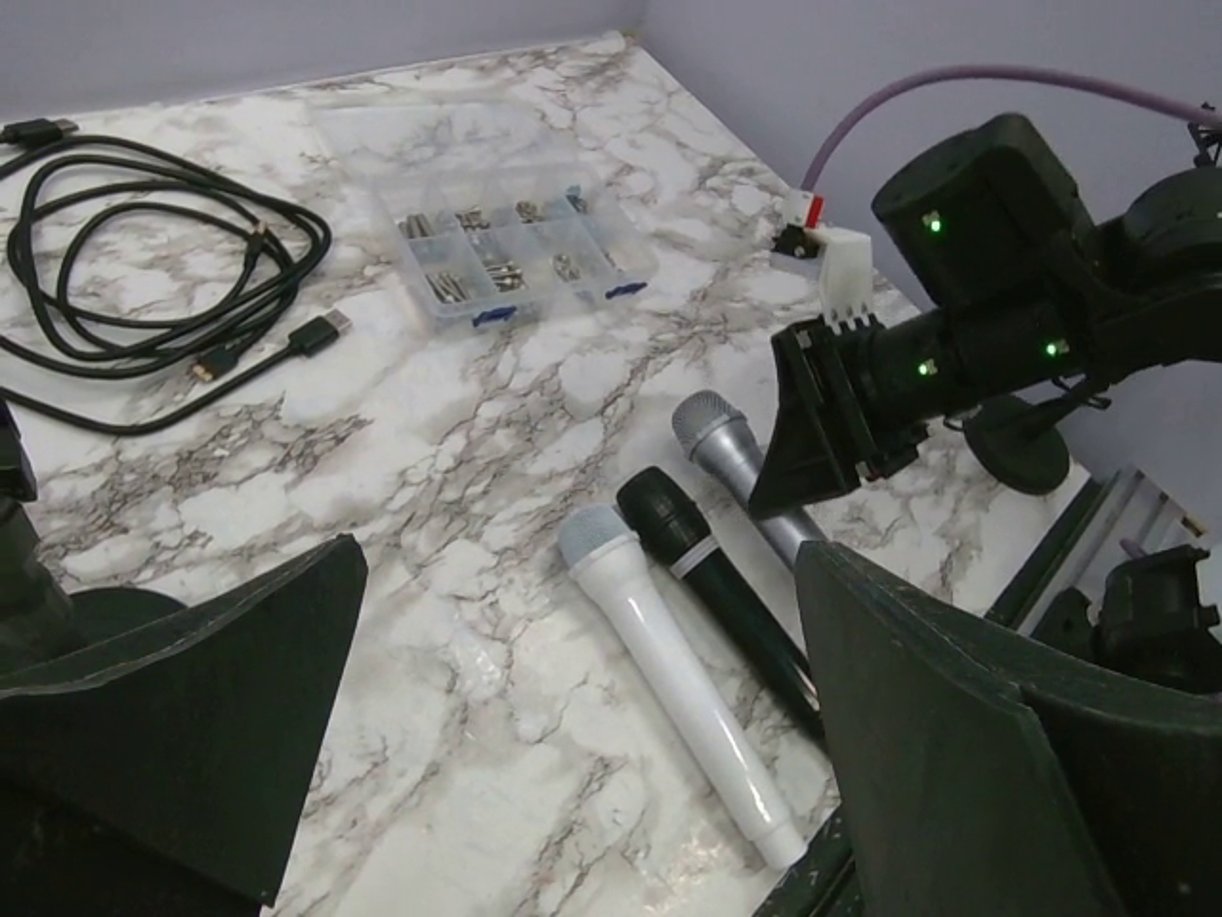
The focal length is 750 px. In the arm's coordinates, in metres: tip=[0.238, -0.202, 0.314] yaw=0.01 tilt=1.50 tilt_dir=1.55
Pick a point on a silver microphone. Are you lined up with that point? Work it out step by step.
Silver microphone: pixel (715, 434)
Going straight down, the gripper lands at: (420, 829)
Offset right in the picture ≈ 0.152 m
Offset up in the picture ≈ 0.238 m
Picture right, in the arm's axes = (cos(yaw), sin(yaw)) = (cos(0.01), sin(0.01)) = (1.000, 0.010)
Picture up, in the arm's axes = (-sin(yaw), cos(yaw)) = (-0.010, 1.000)
Move = offset right × picture right + offset up × picture up = 0.152 × (1.000, 0.010) + 0.238 × (-0.010, 1.000) = (0.150, 0.240) m
Target = tip + move = (0.238, -0.202) + (0.150, 0.240) = (0.388, 0.038) m
Length of the move = √(0.150² + 0.240²) = 0.283 m
Lined up (within 0.02 m)? 0.283 ≥ 0.02, so no
